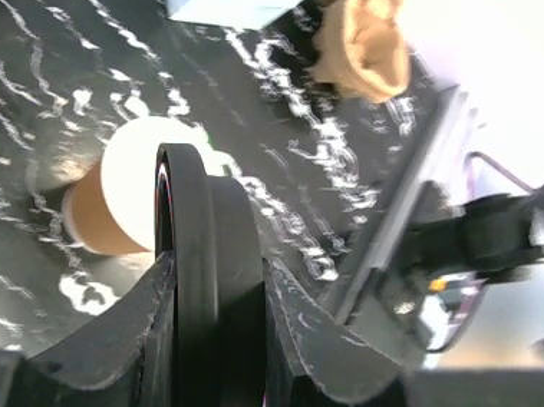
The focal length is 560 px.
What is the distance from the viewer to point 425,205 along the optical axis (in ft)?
2.277

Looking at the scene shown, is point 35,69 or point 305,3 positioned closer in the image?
point 35,69

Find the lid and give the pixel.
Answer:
[205,261]

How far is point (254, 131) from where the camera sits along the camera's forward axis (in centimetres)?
54.1

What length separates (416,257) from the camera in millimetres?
652

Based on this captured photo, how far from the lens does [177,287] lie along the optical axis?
115 millimetres

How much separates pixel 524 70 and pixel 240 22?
1.510 feet

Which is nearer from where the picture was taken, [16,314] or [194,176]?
[194,176]

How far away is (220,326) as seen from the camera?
0.379ft

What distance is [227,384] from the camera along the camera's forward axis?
0.118 meters

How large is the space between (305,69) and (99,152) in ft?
0.914

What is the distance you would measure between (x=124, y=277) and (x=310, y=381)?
1.210 feet

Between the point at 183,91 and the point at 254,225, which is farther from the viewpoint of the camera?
the point at 183,91

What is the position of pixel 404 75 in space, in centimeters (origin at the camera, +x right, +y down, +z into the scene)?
(14.3, -14.1, 61.9)

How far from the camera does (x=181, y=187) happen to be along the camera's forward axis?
12.6 centimetres

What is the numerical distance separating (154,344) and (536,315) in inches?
34.48

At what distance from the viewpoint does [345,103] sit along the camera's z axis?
2.138ft

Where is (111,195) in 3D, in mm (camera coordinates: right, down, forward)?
(-94, -5, 320)
